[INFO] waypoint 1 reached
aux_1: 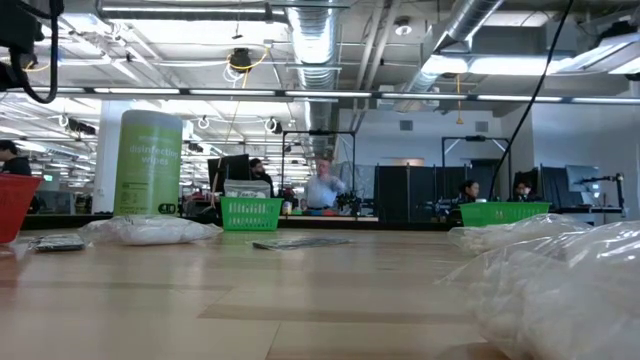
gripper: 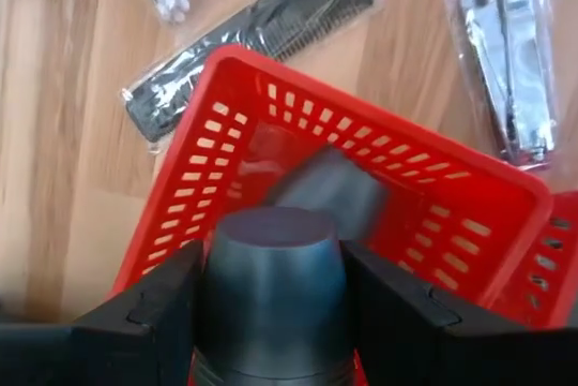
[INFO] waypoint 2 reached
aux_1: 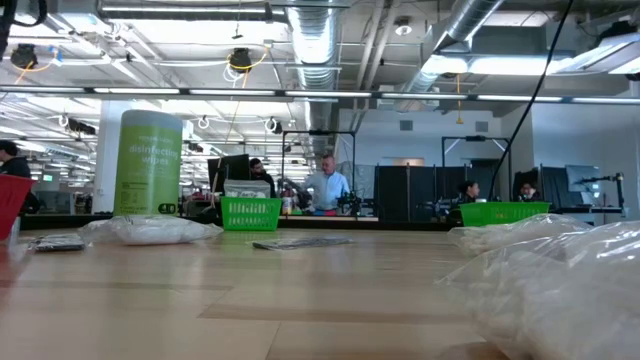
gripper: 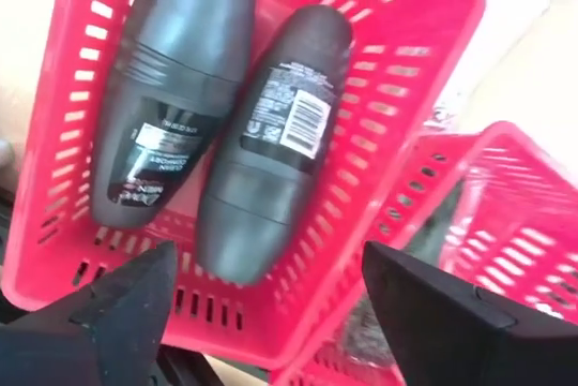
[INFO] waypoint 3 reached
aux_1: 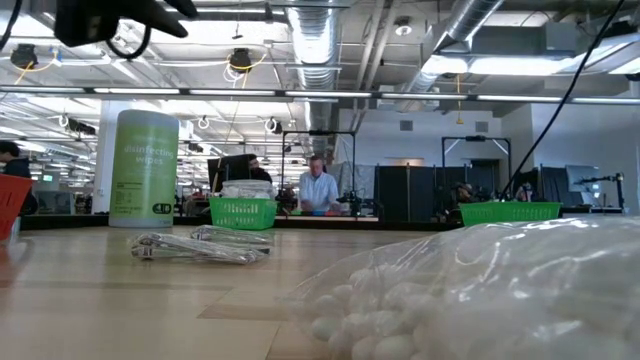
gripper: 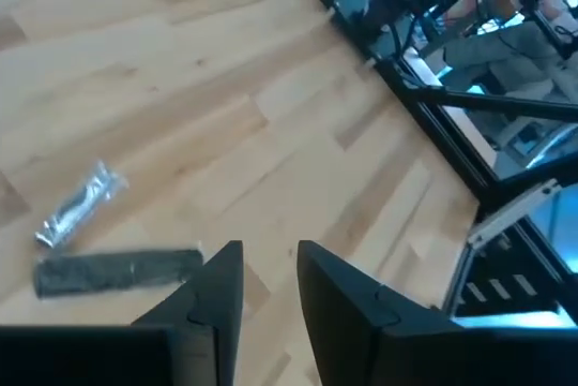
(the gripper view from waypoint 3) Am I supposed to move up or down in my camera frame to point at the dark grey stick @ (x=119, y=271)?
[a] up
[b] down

[b] down

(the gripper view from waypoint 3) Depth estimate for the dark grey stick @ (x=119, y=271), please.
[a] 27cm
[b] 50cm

[a] 27cm

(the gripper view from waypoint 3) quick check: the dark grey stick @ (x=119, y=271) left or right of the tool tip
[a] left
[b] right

[a] left

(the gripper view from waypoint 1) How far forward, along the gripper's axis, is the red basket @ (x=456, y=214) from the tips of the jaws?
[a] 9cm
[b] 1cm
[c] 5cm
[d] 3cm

[d] 3cm

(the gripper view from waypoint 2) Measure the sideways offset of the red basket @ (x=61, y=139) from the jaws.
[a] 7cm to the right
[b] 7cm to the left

[b] 7cm to the left

